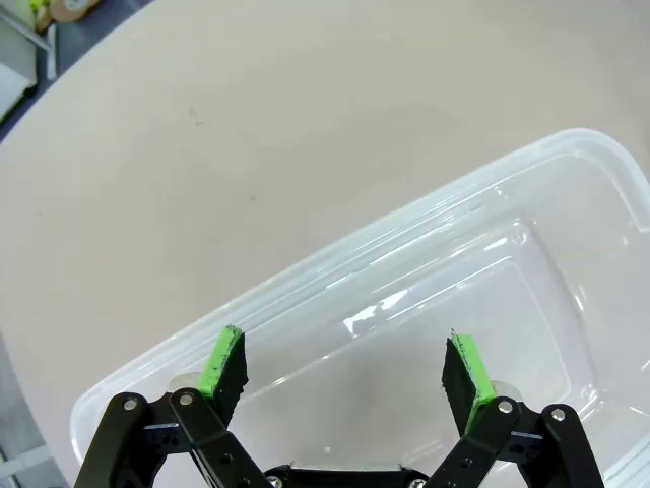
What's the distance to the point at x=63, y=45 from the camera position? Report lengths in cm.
Looks like 128.8 centimeters.
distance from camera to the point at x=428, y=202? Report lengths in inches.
Approximately 9.3 inches.
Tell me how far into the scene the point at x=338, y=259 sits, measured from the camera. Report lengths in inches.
Maybe 9.5 inches.
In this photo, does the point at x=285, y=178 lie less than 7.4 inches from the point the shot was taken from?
no
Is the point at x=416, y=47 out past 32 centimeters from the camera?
no
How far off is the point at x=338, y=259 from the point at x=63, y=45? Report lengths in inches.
Just about 77.2 inches.
